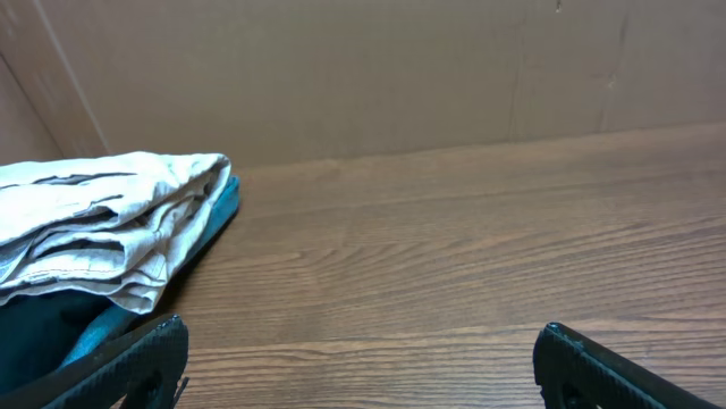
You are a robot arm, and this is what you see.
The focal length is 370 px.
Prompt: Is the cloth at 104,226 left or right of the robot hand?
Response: Left.

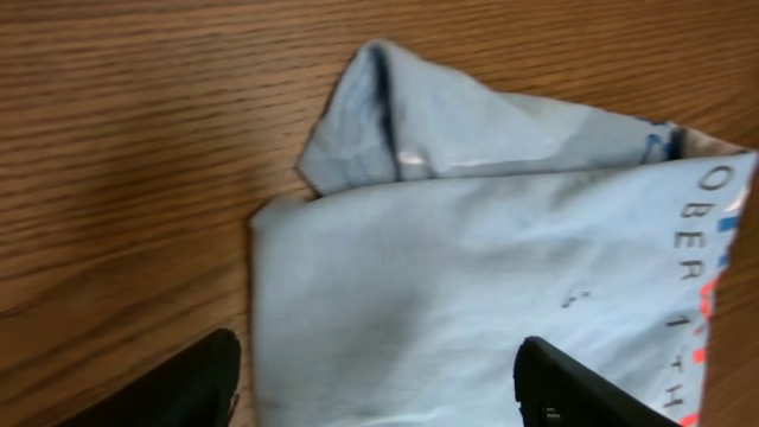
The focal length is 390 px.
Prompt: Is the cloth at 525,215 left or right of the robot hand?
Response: Right.

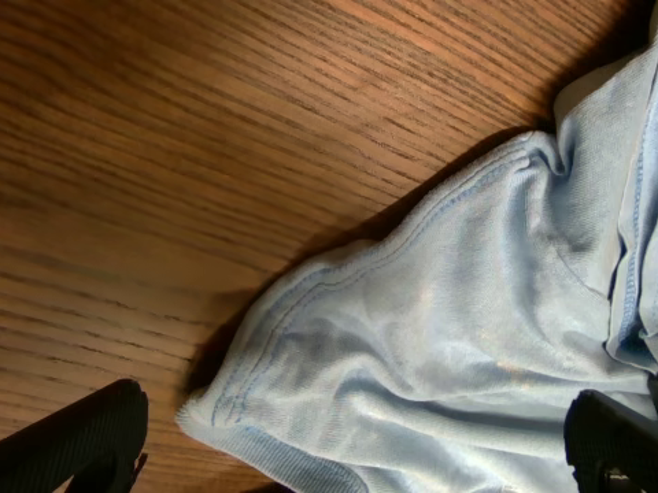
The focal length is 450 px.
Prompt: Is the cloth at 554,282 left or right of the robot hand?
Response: Right.

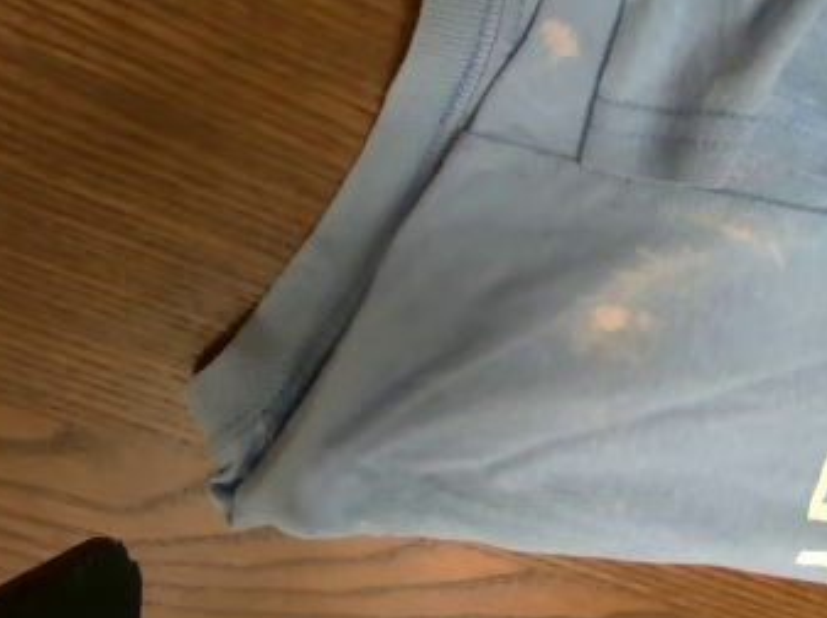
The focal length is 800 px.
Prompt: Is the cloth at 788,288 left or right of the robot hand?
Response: Right.

